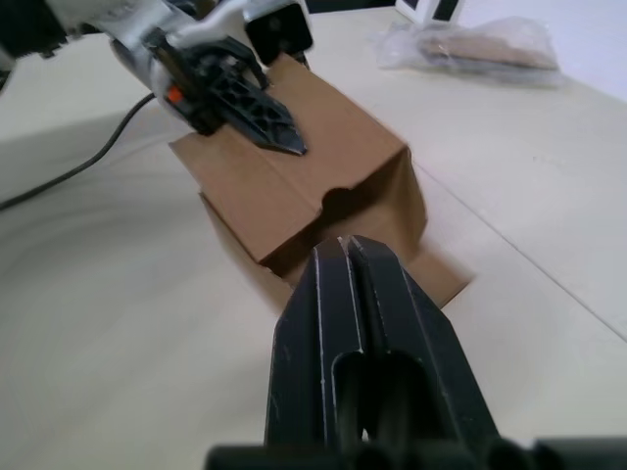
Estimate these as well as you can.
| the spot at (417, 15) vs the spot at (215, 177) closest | spot at (215, 177) |
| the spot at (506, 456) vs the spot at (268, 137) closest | spot at (506, 456) |
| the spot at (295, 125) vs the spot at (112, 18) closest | spot at (295, 125) |
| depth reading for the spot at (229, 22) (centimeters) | 23 |
